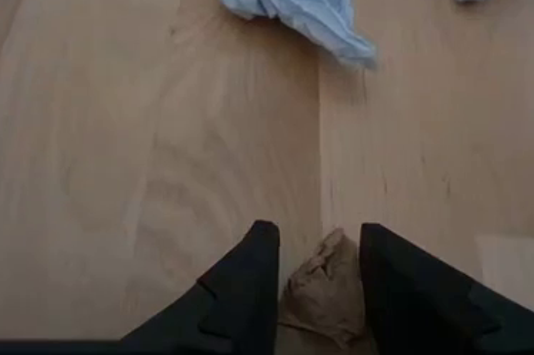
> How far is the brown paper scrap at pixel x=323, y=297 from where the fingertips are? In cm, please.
1.2
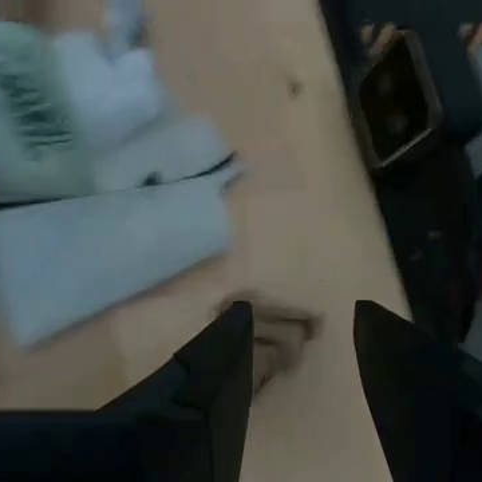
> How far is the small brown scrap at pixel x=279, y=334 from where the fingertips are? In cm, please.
6.0
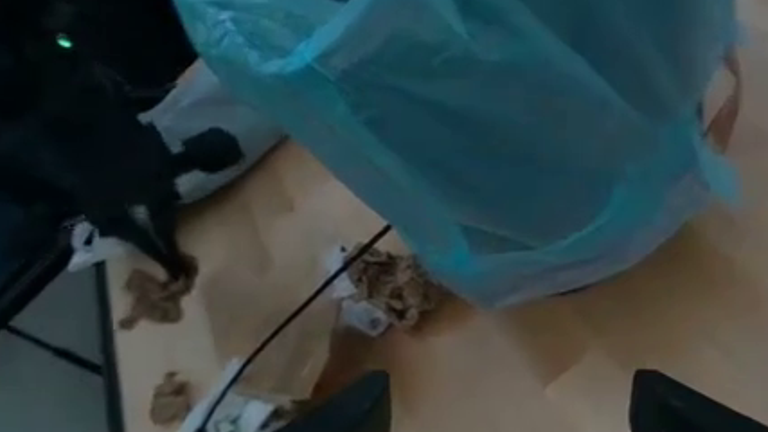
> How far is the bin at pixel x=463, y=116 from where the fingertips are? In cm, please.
12.4
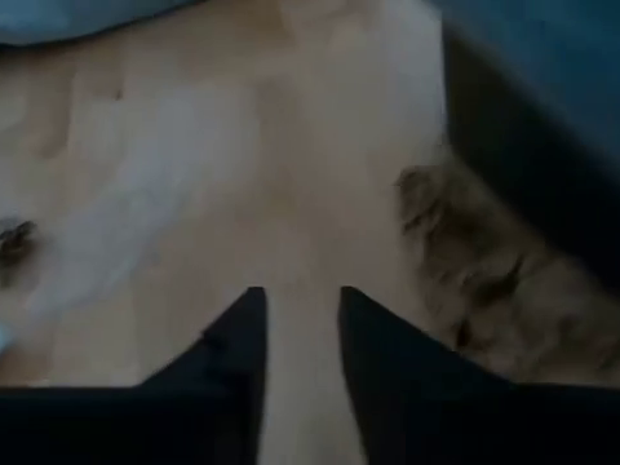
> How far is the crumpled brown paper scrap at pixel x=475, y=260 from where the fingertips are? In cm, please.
10.2
